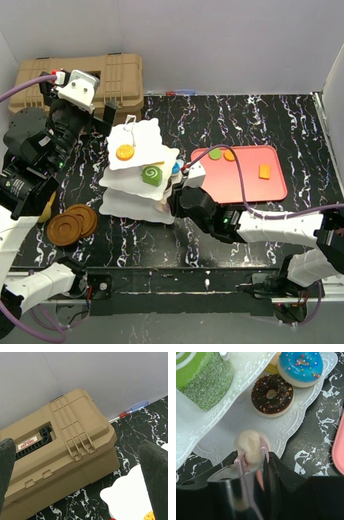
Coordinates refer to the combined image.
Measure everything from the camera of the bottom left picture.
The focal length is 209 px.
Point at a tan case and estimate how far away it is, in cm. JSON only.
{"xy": [62, 439], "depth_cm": 51.8}
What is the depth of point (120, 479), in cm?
34.5
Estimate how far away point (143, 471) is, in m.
0.14
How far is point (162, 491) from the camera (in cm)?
10.7
